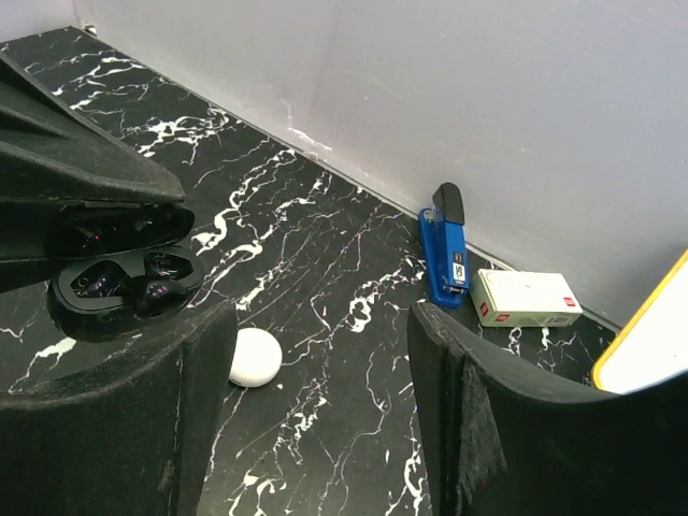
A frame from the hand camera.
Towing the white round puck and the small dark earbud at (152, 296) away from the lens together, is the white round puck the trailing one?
No
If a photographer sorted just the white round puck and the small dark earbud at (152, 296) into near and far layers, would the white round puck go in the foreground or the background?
The background
